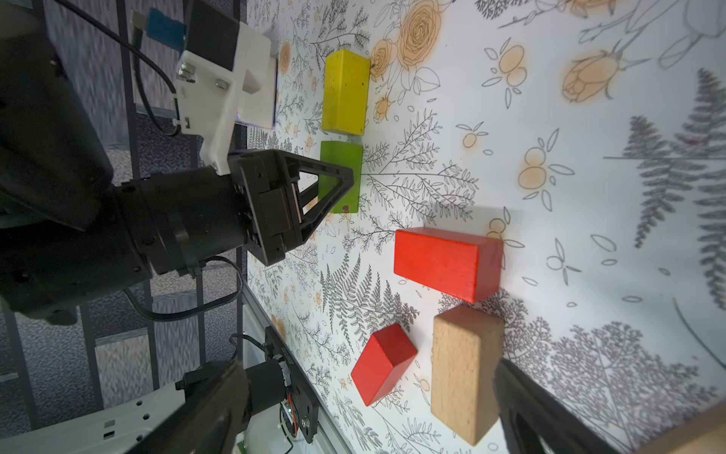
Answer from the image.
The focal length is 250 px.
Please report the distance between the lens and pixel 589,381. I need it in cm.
11.9 centimeters

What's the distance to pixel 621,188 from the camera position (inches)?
4.2 inches

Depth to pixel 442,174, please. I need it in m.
0.175 meters

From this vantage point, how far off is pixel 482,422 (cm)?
14.0 centimeters

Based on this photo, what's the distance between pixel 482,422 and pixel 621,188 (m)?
0.128 meters

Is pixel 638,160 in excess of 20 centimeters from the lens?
no

